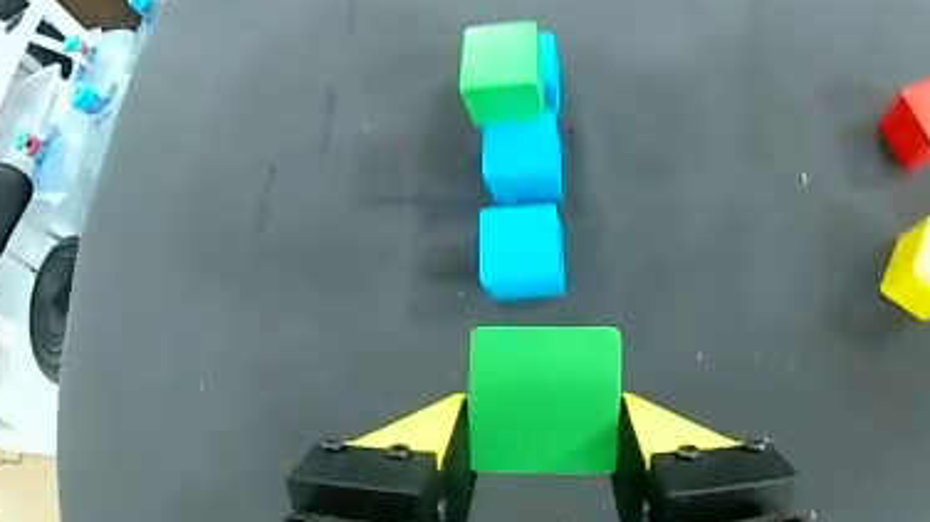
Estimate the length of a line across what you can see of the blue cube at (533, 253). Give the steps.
Physical size: about 3.1 cm
Edge pixels: (481, 253), (562, 253)
Size in the image = 562 - 481 = 81 px
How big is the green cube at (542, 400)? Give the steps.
Physical size: about 2.9 cm
Edge pixels: (468, 400), (619, 400)
Size in the image = 619 - 468 = 151 px
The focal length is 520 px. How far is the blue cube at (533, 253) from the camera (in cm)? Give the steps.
Depth = focal length * physical size / size in the image = 520 * 3.1 / 81 = 19.9 cm
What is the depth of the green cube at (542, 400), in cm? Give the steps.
Depth = focal length * physical size / size in the image = 520 * 2.9 / 151 = 10.0 cm
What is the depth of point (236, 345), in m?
0.225
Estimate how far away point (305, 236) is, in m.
0.243
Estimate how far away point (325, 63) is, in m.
0.285
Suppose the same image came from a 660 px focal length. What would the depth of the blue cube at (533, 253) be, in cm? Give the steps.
Depth = focal length * physical size / size in the image = 660 * 3.1 / 81 = 25.3 cm
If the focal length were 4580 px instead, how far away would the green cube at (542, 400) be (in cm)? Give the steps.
Depth = focal length * physical size / size in the image = 4580 * 2.9 / 151 = 88.0 cm
